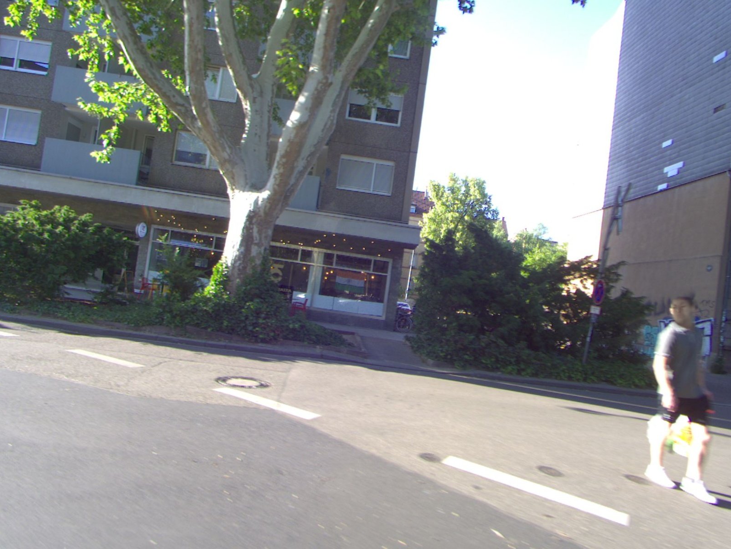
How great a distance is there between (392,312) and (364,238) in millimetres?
3149

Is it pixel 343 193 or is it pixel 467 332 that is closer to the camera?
pixel 467 332

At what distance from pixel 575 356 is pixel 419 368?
4.57 metres

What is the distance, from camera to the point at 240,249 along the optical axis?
1043 cm

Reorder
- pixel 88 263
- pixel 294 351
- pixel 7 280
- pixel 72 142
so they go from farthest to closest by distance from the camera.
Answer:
pixel 72 142 → pixel 88 263 → pixel 7 280 → pixel 294 351

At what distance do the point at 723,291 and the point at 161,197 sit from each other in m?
22.8

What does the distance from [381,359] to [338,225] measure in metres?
7.53

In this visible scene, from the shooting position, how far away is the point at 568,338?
11186 mm

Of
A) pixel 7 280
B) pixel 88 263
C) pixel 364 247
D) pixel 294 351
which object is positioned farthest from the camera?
pixel 364 247

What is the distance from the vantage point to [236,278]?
34.0 ft

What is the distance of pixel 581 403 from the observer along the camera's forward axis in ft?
26.5

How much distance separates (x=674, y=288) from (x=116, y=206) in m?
24.8

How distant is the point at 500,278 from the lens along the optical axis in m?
10.9

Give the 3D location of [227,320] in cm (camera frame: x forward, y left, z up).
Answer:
(999, 302, -99)

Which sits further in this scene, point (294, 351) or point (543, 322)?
point (543, 322)

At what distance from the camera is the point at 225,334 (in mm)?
9941

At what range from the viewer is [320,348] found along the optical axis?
10048 millimetres

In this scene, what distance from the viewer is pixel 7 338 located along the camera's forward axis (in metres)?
7.49

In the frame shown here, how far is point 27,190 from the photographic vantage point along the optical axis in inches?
694

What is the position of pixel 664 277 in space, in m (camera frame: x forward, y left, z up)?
(21.40, -14.49, -0.13)

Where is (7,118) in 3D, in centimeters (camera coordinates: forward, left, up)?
(1904, 1453, 609)

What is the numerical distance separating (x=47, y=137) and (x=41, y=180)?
8.95 ft

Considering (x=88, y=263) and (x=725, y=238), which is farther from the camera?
(x=725, y=238)
